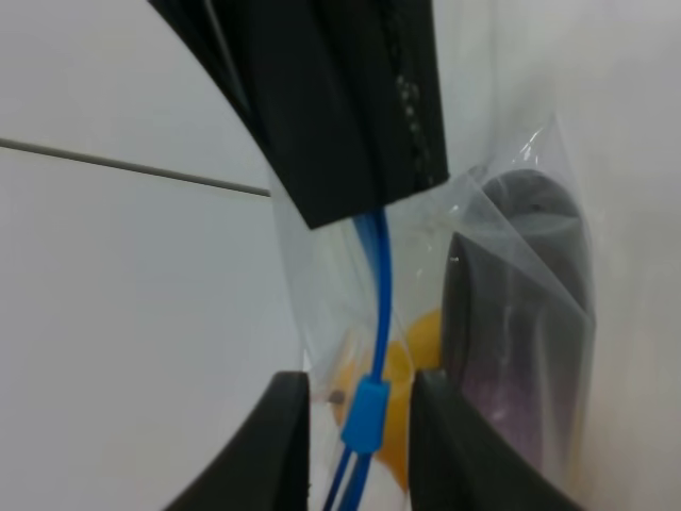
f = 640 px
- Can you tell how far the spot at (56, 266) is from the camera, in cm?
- Approximately 39.4 cm.
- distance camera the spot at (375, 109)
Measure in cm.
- Approximately 9.2 cm.
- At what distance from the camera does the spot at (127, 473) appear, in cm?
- Approximately 38.2 cm.
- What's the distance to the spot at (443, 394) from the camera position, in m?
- Approximately 0.108 m.
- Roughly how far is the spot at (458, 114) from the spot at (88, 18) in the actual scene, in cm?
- Approximately 28.9 cm.
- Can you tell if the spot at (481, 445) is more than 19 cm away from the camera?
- Nope.
